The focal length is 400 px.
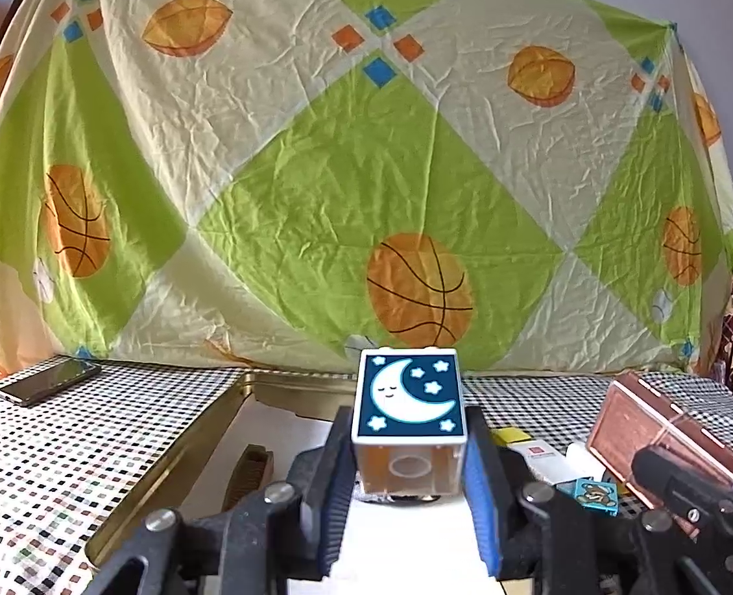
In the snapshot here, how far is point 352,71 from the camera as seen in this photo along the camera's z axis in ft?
1.590

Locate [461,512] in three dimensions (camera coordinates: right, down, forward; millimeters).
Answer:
(62, 146, 236)

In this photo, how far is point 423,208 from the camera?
0.517 meters

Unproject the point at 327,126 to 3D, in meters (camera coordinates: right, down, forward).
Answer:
(-0.055, -0.225, 0.487)

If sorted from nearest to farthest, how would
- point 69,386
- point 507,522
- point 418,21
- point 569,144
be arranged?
1. point 507,522
2. point 69,386
3. point 418,21
4. point 569,144

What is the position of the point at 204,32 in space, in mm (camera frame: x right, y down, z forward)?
(-243, -380, 444)

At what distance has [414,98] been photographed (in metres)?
0.501

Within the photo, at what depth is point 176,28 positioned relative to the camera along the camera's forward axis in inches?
17.08

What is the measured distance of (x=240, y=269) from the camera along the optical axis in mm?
507

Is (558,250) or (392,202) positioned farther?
(558,250)

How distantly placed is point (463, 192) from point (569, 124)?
23.6 cm

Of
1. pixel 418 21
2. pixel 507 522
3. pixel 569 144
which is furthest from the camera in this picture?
pixel 569 144

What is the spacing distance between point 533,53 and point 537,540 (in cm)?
68.6

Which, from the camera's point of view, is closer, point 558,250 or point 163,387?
point 163,387

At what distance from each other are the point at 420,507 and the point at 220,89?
53.3 cm

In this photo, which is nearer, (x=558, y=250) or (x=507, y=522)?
(x=507, y=522)

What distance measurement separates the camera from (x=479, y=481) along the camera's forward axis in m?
0.083

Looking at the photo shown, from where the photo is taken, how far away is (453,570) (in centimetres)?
17.9

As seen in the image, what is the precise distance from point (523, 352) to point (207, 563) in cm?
57.2

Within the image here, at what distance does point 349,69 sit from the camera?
19.03 inches

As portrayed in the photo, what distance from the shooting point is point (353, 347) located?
1.786 feet

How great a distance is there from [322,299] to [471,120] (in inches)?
12.99

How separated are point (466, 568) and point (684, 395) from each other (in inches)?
21.60
